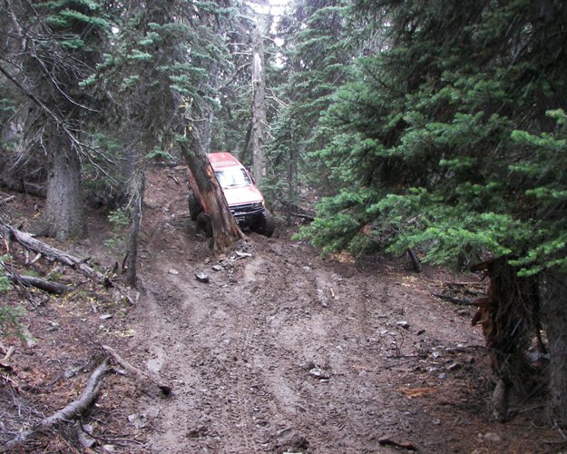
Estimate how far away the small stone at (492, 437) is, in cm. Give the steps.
Opposite edges: (484, 434), (500, 440)
Physical size ≈ 20.8 cm
Size in the image = √((500 - 484)² + (440 - 434)²) = 17 px
Focal length ≈ 450 px
Distance = focal length · physical size / size in the image = 450 · 20.8 / 17 = 550.6 cm
